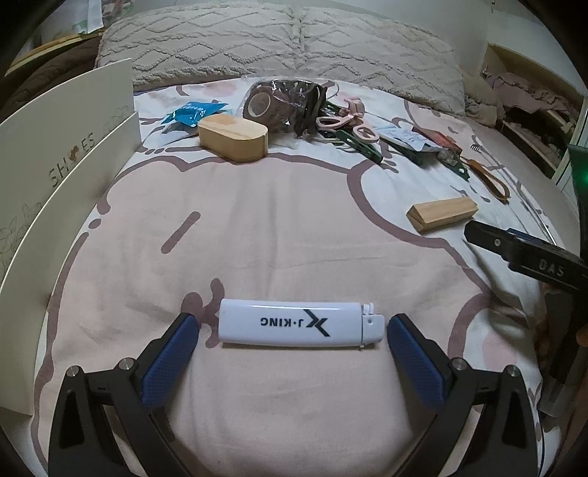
Question: Looking at the picture, what's the actual width of the white lighter? I need it in cm.
Answer: 2.0 cm

Question: Which is closest to the camera between the wooden block located at (239, 139) and the blue wrapper?
Answer: The wooden block

Question: Does the bed sheet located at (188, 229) or the white lighter sit farther from the camera?
Answer: The bed sheet

